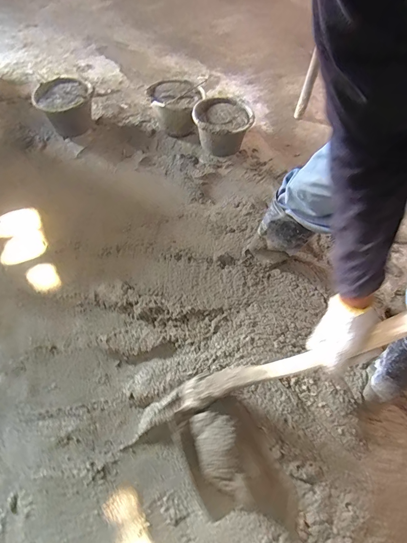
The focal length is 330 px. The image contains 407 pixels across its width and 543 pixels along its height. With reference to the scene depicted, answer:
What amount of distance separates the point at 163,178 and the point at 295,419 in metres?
0.989

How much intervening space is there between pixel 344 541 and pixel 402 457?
24.1 centimetres

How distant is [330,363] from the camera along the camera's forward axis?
1.720 feet

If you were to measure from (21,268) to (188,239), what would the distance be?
56.7cm

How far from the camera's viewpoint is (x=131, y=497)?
0.774 metres

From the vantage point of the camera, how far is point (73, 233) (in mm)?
1166

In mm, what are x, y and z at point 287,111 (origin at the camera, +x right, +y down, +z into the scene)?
(415, -786, 1614)

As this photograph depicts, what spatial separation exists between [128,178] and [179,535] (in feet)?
3.850

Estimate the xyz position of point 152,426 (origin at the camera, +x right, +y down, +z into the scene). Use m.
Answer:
(-0.127, 0.385, 0.818)

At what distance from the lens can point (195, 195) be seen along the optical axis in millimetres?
1279

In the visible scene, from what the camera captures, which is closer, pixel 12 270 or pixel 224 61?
pixel 12 270

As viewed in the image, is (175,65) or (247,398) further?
(175,65)

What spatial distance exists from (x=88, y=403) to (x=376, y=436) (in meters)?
0.730

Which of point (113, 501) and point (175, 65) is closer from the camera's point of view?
point (113, 501)

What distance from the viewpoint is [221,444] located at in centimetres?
69.9

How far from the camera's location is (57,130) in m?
1.498

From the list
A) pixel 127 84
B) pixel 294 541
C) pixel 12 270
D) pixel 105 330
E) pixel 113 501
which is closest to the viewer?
pixel 294 541

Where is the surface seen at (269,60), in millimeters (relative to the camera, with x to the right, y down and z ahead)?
(380, -1220, 1902)

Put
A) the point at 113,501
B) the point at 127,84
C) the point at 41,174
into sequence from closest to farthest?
the point at 113,501, the point at 41,174, the point at 127,84

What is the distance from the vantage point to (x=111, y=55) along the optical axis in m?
1.876

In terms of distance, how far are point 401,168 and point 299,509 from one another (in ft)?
2.346

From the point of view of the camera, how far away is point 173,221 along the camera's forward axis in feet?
3.842

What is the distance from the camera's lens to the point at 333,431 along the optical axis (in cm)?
76.4
